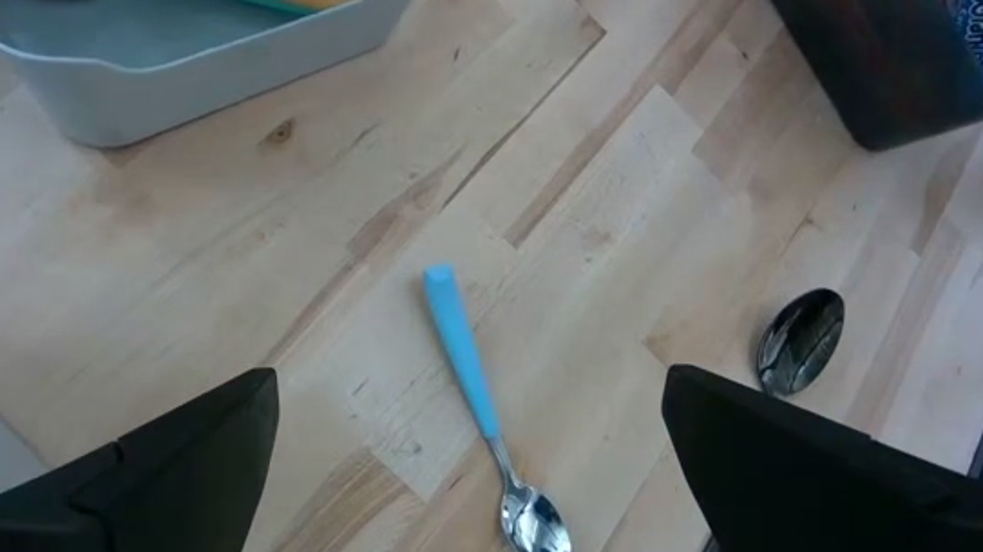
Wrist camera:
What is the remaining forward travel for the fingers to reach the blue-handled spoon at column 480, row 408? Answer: about 15 cm
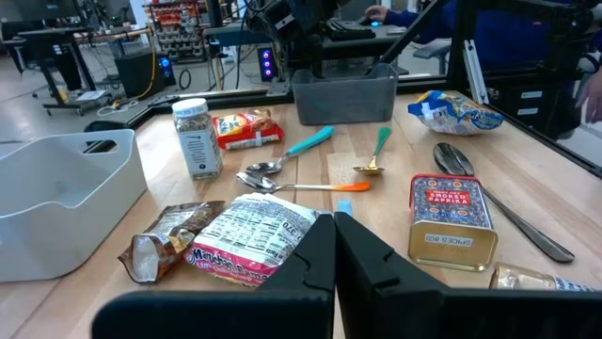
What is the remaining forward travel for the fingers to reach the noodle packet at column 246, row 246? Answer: about 11 cm
